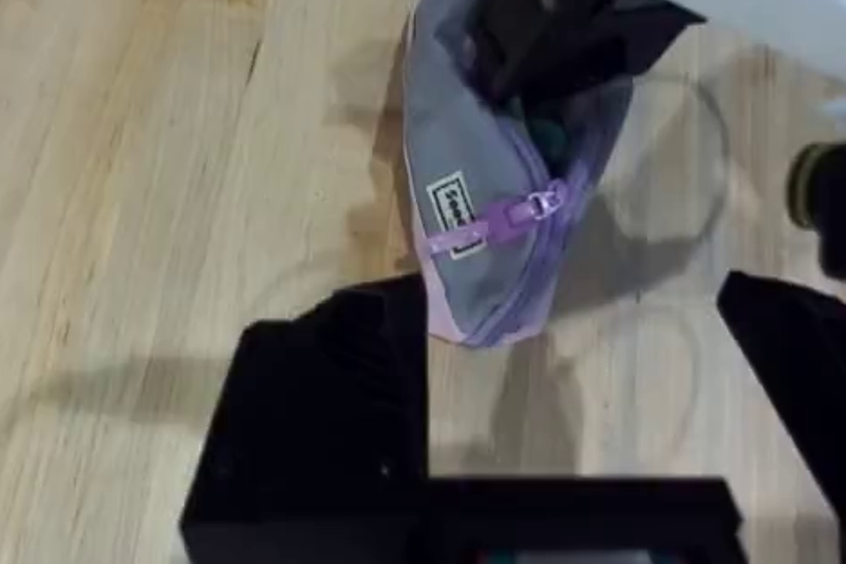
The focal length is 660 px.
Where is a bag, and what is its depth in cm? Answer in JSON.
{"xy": [496, 214], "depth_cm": 30.2}
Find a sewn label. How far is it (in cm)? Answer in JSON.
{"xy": [449, 192], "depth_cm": 32.4}
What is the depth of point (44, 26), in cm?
35.6
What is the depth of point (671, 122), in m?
0.43
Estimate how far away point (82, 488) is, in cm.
30.6
